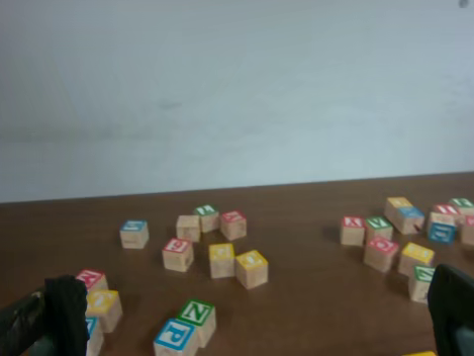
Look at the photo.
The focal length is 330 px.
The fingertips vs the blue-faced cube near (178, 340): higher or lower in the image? higher
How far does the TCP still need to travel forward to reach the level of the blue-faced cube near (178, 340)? 13.3 cm
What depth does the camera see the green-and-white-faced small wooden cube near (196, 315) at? 33.0 cm
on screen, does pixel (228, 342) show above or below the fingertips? below
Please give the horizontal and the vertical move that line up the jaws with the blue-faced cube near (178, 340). 6.3 cm left, 19.9 cm down
